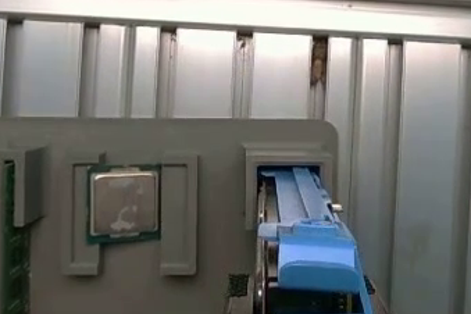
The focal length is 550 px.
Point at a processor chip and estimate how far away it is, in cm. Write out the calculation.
Pixel: (124, 195)
Endpoints: (123, 168), (123, 239)
Size in the image = 239 - 168 = 71 px
Real size ≈ 3.5 cm
Depth = focal length × real size / size in the image = 550 × 3.5 / 71 = 27.1 cm
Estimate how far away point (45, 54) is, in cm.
28.5
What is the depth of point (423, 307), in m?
0.29
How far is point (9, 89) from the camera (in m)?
0.28
